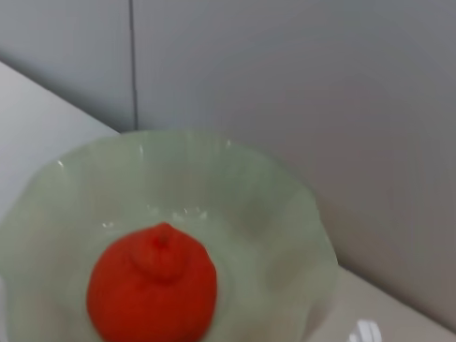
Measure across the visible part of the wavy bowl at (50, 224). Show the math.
Actual size ≈ 20.5 cm
Edges: (6, 308), (320, 221)
Apparent size = sqrt((320 - 6)^2 + (308 - 221)^2) = 326 px
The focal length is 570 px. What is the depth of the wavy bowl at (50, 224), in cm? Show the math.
Depth = focal length * actual size / apparent size = 570 * 20.5 / 326 = 35.8 cm
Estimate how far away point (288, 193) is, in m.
0.41
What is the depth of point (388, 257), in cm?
41.4
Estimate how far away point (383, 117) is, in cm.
35.2
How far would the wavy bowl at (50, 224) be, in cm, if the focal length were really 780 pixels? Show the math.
Depth = focal length * actual size / apparent size = 780 * 20.5 / 326 = 49.0 cm
